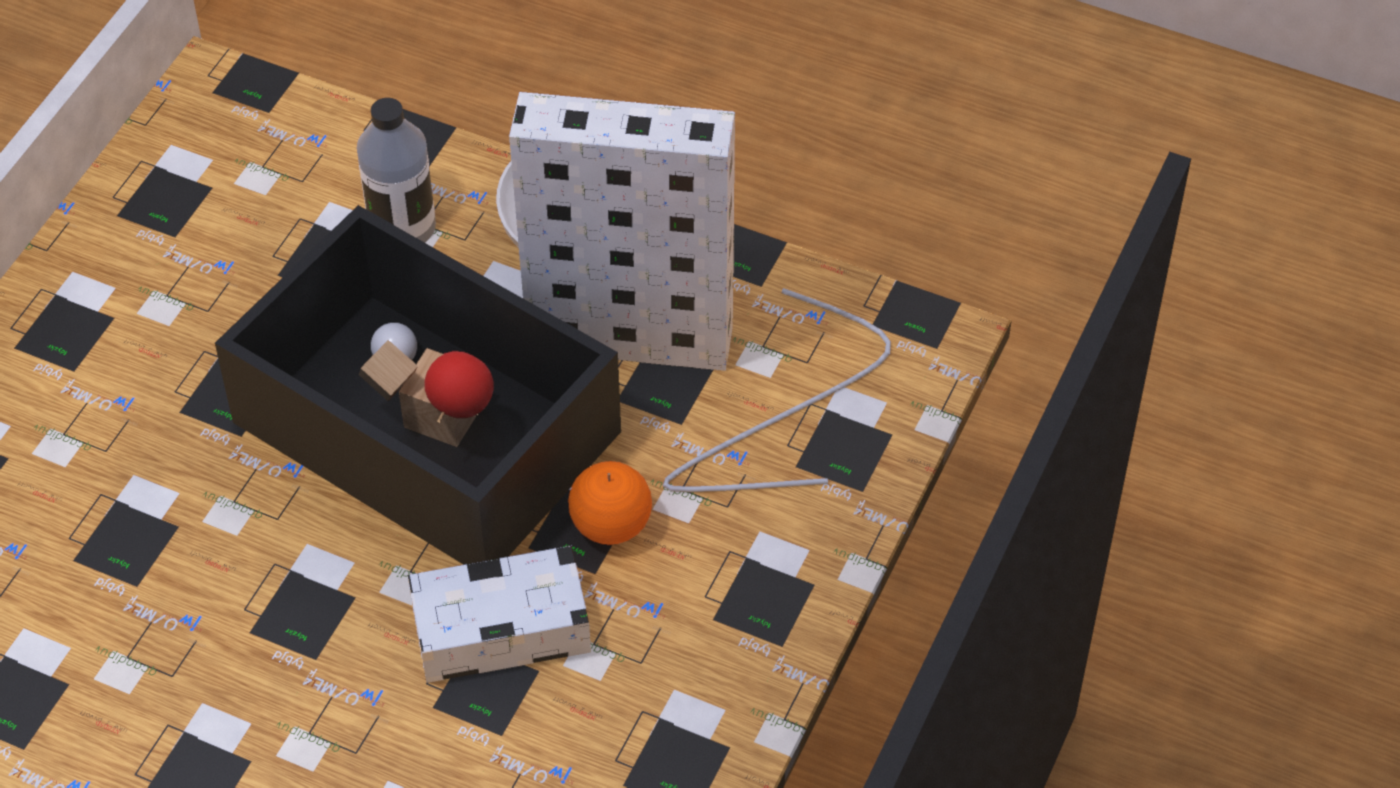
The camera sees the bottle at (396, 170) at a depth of 9 feet.
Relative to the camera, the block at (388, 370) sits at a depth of 8 feet.
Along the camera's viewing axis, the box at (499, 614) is 8 feet out.
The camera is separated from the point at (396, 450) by 8 feet.
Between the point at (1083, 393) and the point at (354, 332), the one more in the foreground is the point at (1083, 393).
